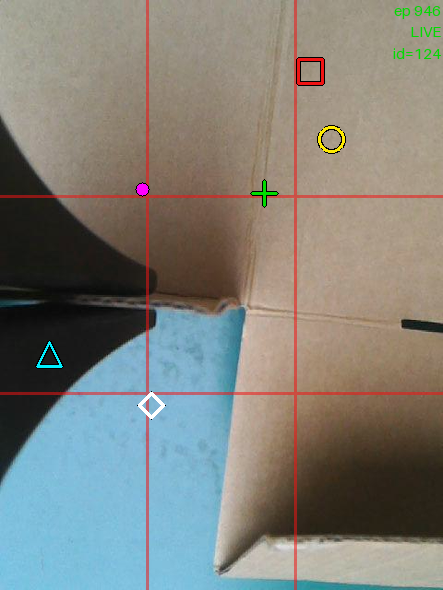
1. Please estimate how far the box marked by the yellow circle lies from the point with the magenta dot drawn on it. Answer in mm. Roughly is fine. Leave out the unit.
76
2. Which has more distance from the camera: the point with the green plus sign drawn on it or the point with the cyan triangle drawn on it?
point with the green plus sign drawn on it
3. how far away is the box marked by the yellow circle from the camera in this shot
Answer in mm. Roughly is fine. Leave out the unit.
178
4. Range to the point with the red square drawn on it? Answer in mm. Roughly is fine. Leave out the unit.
175
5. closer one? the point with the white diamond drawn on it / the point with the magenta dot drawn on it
point with the magenta dot drawn on it
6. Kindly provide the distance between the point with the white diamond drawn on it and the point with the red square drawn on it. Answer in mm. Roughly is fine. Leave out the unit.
158
